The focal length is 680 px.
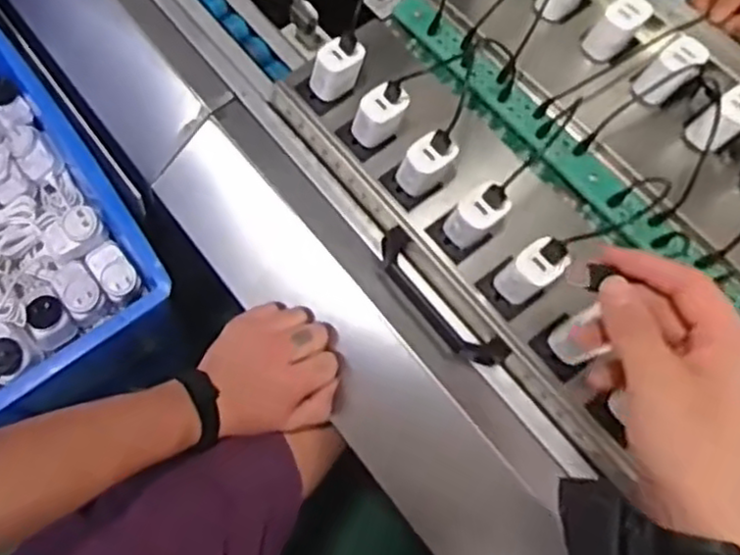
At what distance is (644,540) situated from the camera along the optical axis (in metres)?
0.402

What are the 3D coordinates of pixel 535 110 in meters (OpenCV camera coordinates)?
(0.143, -0.154, 0.661)

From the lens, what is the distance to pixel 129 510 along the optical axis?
22.15 inches

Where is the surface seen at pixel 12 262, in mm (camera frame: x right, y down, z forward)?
(-407, -14, 714)

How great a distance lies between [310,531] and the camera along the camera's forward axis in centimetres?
108.8

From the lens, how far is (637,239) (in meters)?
0.640

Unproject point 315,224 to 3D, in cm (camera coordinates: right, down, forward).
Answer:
(-5.3, -5.0, 63.1)

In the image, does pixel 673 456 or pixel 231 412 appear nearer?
pixel 673 456

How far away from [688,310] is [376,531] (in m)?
0.780

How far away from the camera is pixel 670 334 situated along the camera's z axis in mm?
446

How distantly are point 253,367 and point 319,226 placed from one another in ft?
0.462

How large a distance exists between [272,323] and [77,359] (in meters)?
0.189

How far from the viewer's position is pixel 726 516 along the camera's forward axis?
1.273 feet

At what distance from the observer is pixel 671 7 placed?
70.0 cm

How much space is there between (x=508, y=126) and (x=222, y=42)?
11.41 inches

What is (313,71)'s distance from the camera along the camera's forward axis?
0.614 metres

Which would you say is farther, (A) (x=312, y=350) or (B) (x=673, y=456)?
(A) (x=312, y=350)

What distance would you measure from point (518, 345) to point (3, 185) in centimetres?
57.1

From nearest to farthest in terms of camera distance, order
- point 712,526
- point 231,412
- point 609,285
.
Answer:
point 712,526
point 609,285
point 231,412

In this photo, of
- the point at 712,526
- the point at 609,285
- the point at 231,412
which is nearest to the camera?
the point at 712,526

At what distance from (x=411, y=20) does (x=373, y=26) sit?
3.7 centimetres

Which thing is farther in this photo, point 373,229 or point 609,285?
point 373,229

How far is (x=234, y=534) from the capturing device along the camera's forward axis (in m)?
0.592
